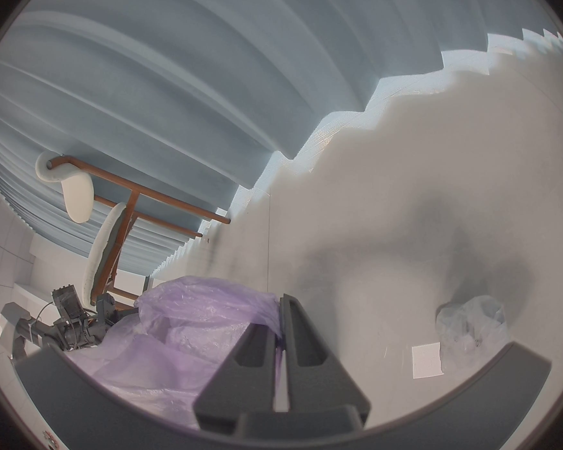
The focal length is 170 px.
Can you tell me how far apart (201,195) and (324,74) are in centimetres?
55.1

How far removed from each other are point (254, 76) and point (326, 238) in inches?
15.33

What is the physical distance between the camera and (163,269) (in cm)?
157.1

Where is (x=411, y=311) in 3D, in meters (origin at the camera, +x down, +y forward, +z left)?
(0.123, 0.182, -0.180)

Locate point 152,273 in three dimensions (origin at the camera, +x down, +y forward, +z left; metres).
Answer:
(0.853, 2.388, 2.214)

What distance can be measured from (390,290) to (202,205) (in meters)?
0.688

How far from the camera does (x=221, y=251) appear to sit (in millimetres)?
653

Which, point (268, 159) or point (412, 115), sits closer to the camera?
point (412, 115)

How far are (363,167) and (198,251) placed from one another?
886 mm

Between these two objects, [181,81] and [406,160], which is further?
[181,81]

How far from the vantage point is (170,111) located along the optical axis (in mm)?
337

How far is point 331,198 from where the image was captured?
0.339m

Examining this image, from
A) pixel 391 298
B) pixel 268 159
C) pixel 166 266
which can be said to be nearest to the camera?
pixel 391 298

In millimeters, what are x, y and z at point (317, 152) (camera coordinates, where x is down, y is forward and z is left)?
(-186, 402, -93)

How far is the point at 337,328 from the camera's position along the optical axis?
0.251 metres

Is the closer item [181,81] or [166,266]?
[181,81]

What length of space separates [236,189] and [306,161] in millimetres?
331

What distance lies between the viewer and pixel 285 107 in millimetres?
361

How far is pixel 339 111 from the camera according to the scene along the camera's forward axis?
0.385m

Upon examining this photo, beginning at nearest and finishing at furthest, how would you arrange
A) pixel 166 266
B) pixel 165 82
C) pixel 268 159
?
pixel 165 82, pixel 268 159, pixel 166 266

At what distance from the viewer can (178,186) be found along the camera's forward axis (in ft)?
1.750

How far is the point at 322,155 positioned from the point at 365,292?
0.315m

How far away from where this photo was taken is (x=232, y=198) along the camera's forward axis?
65.4 cm
